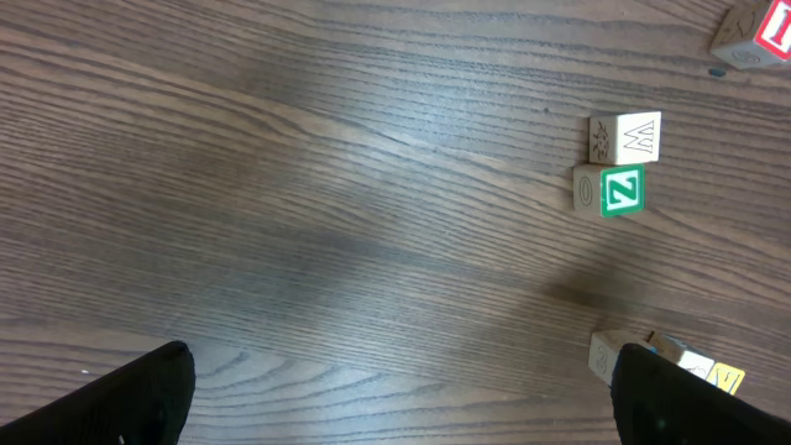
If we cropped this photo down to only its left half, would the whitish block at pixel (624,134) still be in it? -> no
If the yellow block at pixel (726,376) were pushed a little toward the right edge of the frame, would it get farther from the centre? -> yes
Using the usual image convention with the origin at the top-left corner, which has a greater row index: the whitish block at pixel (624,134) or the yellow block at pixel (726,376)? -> the yellow block
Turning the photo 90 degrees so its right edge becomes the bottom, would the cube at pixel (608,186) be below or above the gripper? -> below
